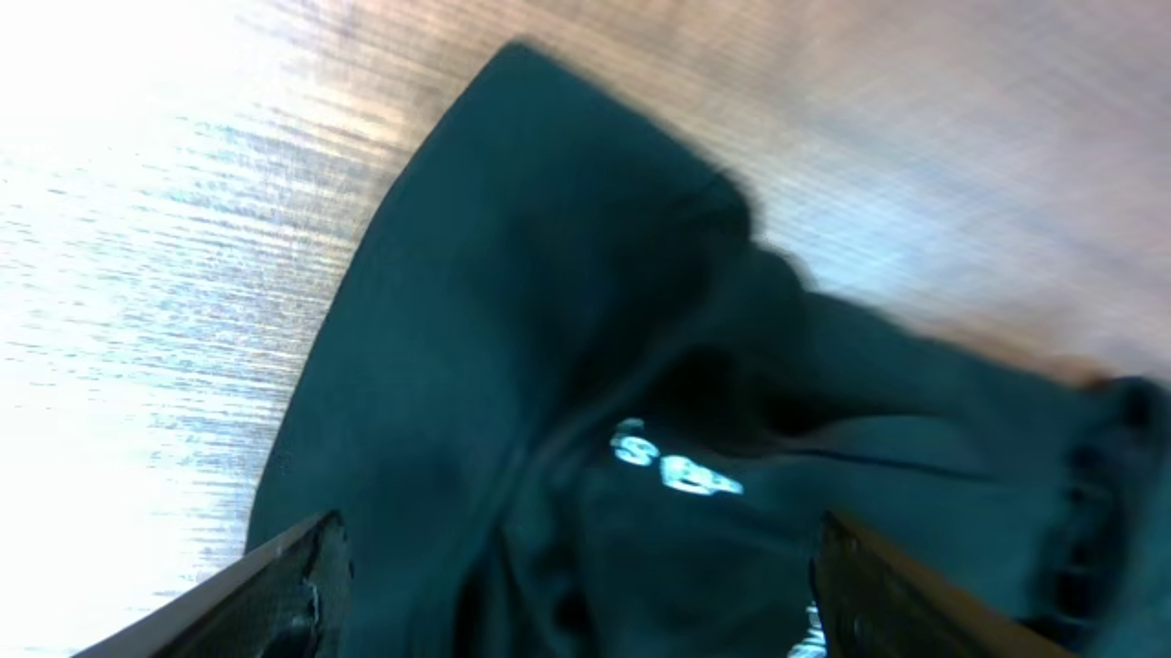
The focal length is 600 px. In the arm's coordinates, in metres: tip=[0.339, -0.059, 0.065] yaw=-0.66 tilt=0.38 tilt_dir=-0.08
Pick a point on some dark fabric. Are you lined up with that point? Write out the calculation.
Dark fabric: at (568, 302)
Spot straight below the gripper: (498, 390)
Error right in the picture ≈ 0.020 m
Error up in the picture ≈ 0.023 m
Picture right, in the arm's axes = (cos(yaw), sin(yaw)) = (cos(-0.66), sin(-0.66)) = (0.790, -0.613)
Picture up, in the arm's axes = (-sin(yaw), cos(yaw)) = (0.613, 0.790)
Move = error right · picture right + error up · picture up = 0.020 · (0.790, -0.613) + 0.023 · (0.613, 0.790) = (0.030, 0.006) m
Target = tip + move = (0.339, -0.059) + (0.030, 0.006) = (0.369, -0.053) m
Length of the move = √(0.030² + 0.006²) = 0.031 m
Lined up (within 0.02 m)? 0.031 ≥ 0.02, so no
